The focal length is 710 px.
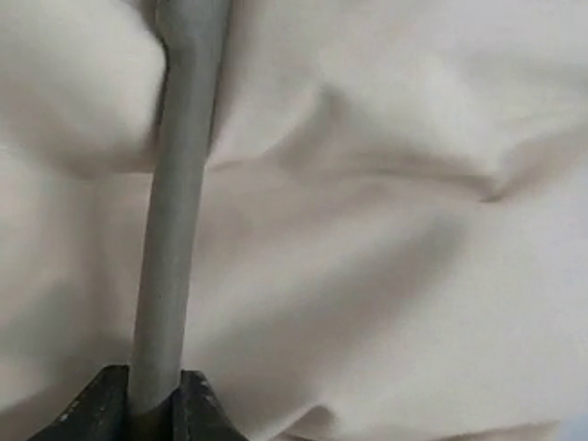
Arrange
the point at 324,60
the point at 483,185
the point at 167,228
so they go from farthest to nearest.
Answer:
the point at 483,185 > the point at 324,60 > the point at 167,228

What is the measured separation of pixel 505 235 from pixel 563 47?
0.169 ft

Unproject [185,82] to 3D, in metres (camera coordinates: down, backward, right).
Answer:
(-0.027, -0.143, -0.022)

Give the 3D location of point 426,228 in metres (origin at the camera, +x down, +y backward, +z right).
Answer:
(0.002, -0.179, 0.031)

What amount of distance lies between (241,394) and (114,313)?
0.033m

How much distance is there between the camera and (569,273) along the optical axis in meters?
0.200

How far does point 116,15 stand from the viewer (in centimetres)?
13.9

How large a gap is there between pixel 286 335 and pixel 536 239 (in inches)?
2.92

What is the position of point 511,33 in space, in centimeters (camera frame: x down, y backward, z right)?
(-4.6, -19.2, 5.3)

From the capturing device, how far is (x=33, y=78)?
0.426ft

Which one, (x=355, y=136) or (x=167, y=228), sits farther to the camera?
(x=355, y=136)

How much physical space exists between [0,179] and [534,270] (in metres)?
0.134

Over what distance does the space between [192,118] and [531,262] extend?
100 mm

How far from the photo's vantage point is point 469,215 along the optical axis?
0.184 m

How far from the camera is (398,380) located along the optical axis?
16.6cm

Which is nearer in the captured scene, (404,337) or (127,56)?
(127,56)

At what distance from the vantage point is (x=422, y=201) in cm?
18.1

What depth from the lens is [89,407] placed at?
0.110 metres

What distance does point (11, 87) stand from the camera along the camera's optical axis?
0.129 meters

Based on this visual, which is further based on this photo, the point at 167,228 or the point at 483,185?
the point at 483,185

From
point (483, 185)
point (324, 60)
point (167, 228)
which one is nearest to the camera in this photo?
point (167, 228)

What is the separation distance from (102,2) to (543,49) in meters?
0.116

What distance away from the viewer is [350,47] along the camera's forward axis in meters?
0.165
